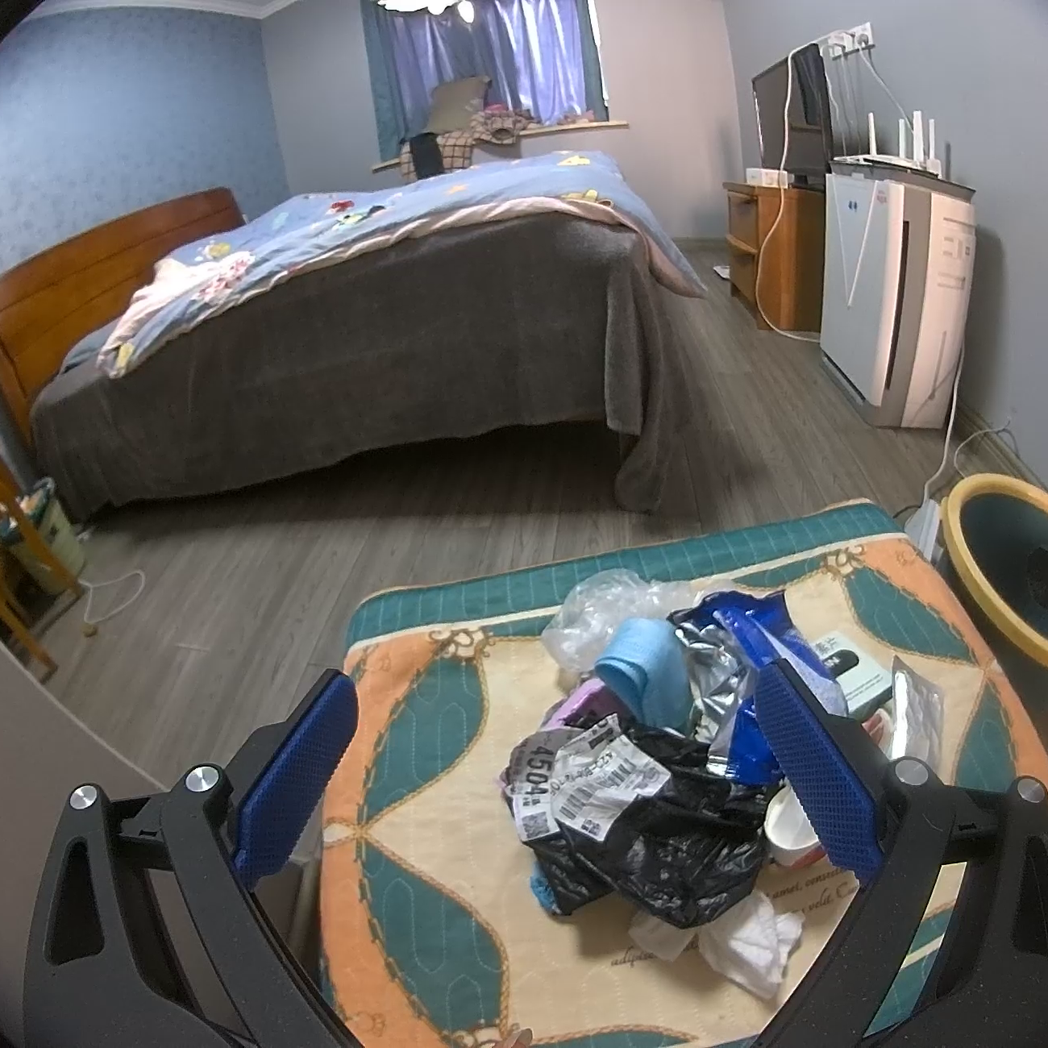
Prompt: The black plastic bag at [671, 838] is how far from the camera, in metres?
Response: roughly 0.203 m

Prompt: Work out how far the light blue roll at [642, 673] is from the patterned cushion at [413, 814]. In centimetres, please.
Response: roughly 17.4 cm

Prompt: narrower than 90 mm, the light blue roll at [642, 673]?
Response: yes

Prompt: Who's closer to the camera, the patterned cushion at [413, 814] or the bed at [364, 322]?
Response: the patterned cushion

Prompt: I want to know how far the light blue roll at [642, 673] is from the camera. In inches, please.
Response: roughly 10.9 in

